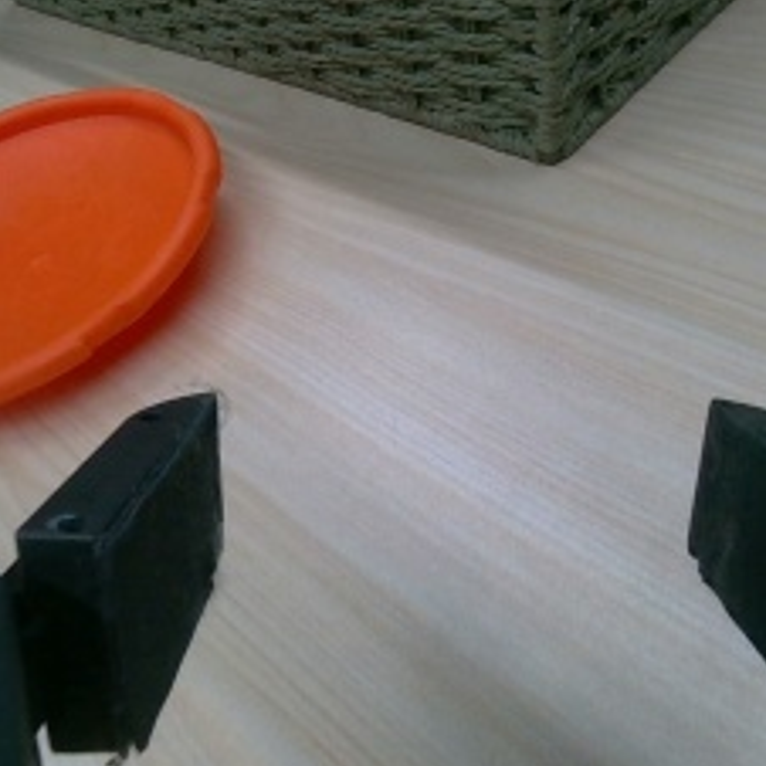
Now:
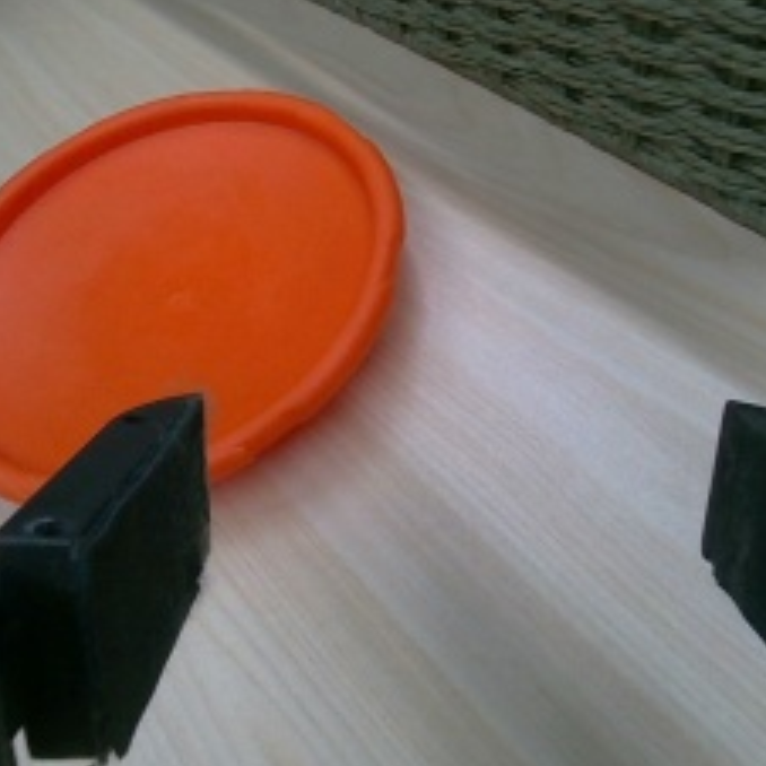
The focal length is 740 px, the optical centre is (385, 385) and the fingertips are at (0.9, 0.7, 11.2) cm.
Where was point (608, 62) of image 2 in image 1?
[381, 37]
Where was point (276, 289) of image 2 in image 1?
[119, 237]
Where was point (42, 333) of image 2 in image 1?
out of view
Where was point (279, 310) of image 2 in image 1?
[122, 251]
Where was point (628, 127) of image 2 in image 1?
[406, 88]
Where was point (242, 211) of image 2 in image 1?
[89, 183]
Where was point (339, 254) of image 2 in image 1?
[171, 200]
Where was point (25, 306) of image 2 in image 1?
out of view
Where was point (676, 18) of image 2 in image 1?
out of view
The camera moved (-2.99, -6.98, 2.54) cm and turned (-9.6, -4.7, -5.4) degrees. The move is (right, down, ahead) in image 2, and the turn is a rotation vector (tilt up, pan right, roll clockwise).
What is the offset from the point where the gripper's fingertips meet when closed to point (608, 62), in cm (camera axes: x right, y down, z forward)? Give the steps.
Match in image 1: (381, 37)
Lens distortion: small
With the camera's turn undone = (381, 37) rotated by (9.6, 4.7, 5.4) degrees = (487, -127)
Parallax in y = -127 - 62 = -189 px
Pixels from centre = -127 - 385 = -512 px
Depth = (focal length * move down - pixels from centre * move ahead) / parallax = (740 * (-6.98) - (-512) * 2.54) / (-189) = (-5165.2 - (-1300.48)) / (-189) = -3864.72 / (-189) = 20.4 cm
Right of the camera = (x - centre x) * depth / focal length = (608 - 385) * 20.4 / 740 = 6.1 cm
Down from the camera = (y - centre y) * depth / focal length = (62 - 385) * 20.4 / 740 = -8.9 cm
From the fingertips = (right, down, depth) - fingertips = (6.1, -8.9, 20.4) - (0.9, 0.7, 11.2) = (5.2, -9.6, 9.2) cm
Between the fingers? no
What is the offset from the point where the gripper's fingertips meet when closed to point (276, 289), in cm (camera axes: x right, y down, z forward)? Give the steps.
Match in image 1: (119, 237)
Lens distortion: small
With the camera's turn undone = (119, 237) rotated by (9.6, 4.7, 5.4) degrees = (195, 85)
Parallax in y = 85 - 289 = -204 px
Pixels from centre = 85 - 385 = -300 px
Depth = (focal length * move down - pixels from centre * move ahead) / parallax = (740 * (-6.98) - (-300) * 2.54) / (-204) = (-5165.2 - (-762)) / (-204) = -4403.2 / (-204) = 21.6 cm
Right of the camera = (x - centre x) * depth / focal length = (276 - 385) * 21.6 / 740 = -3.2 cm
Down from the camera = (y - centre y) * depth / focal length = (289 - 385) * 21.6 / 740 = -2.8 cm
From the fingertips = (right, down, depth) - fingertips = (-3.2, -2.8, 21.6) - (0.9, 0.7, 11.2) = (-4.1, -3.5, 10.4) cm
Between the fingers? no
